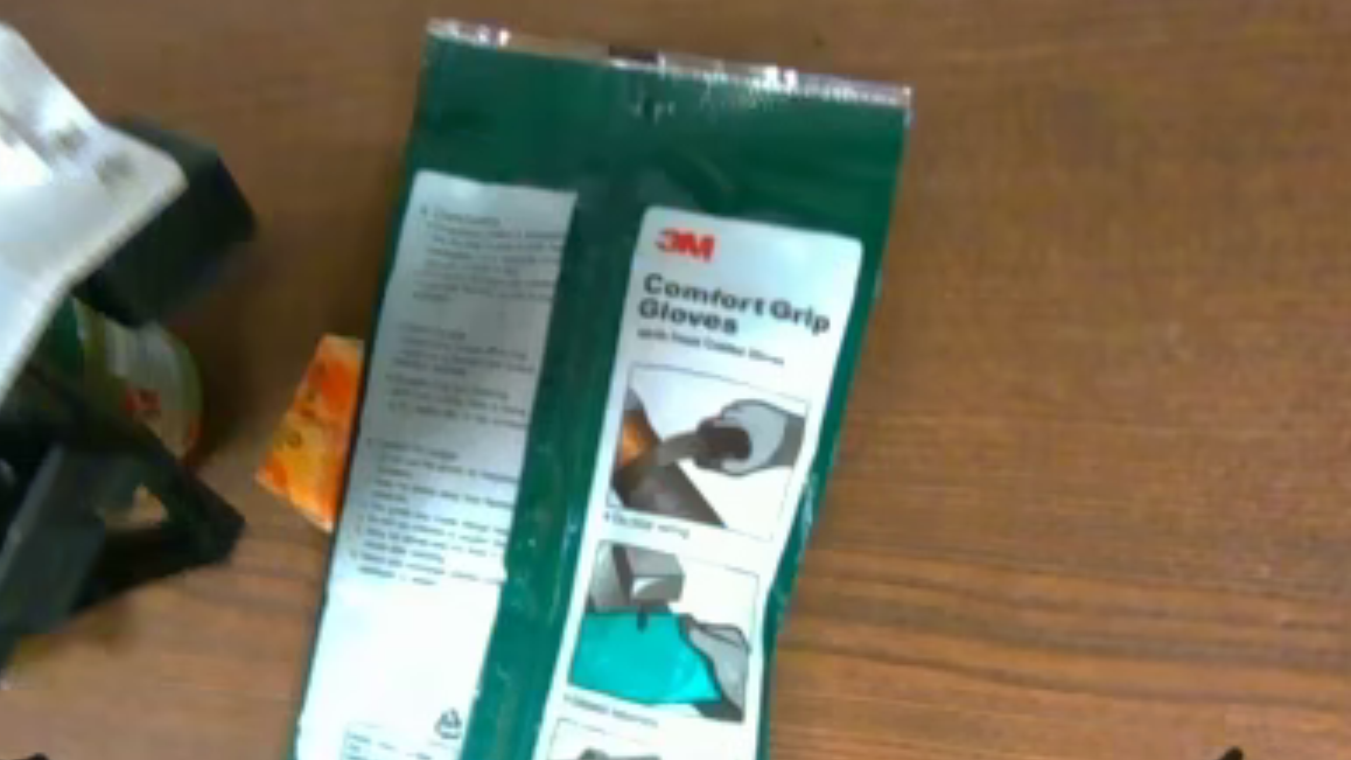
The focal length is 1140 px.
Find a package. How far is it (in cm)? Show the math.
Pixel: (645, 211)
Edge pixels: (336, 526), (783, 612)
Apparent size = √((783 - 336)² + (612 - 526)²) = 455 px
True size ≈ 12.7 cm
Distance from the camera = focal length · true size / apparent size = 1140 · 12.7 / 455 = 31.8 cm
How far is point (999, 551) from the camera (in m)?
0.297
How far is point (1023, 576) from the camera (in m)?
0.294
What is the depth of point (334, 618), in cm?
32.1
